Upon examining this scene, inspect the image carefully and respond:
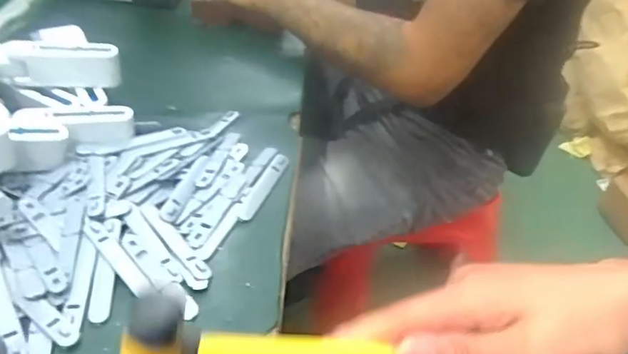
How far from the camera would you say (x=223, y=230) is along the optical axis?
450mm

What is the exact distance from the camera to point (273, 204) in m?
0.488

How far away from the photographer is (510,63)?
65.9 cm

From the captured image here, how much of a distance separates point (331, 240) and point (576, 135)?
142.1 cm

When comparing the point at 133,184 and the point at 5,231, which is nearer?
the point at 5,231

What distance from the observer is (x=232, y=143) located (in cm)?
54.1

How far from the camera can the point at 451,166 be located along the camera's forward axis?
31.38 inches

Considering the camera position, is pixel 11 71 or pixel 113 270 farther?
pixel 11 71

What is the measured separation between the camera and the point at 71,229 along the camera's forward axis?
42.6 centimetres

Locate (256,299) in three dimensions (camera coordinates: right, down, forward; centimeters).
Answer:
(-4.4, 9.3, 40.6)

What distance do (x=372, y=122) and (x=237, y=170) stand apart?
38.6 cm

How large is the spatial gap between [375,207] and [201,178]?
13.87 inches

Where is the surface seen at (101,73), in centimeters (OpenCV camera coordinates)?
(-21.4, -10.5, 53.7)

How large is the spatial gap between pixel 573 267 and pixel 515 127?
52.8 centimetres

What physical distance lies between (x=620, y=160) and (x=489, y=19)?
4.638 feet

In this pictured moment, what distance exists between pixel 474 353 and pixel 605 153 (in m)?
1.740

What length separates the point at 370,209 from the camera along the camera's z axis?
78.4 centimetres

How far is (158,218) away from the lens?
448mm

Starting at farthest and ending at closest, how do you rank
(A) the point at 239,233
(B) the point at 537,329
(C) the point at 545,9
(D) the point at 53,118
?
1. (C) the point at 545,9
2. (D) the point at 53,118
3. (A) the point at 239,233
4. (B) the point at 537,329

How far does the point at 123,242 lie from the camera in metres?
0.429

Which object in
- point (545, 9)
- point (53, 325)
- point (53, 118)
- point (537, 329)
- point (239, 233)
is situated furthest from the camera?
point (545, 9)

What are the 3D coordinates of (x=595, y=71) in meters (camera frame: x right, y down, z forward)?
(0.883, -0.330, 1.667)

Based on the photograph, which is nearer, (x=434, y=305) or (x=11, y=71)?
(x=434, y=305)
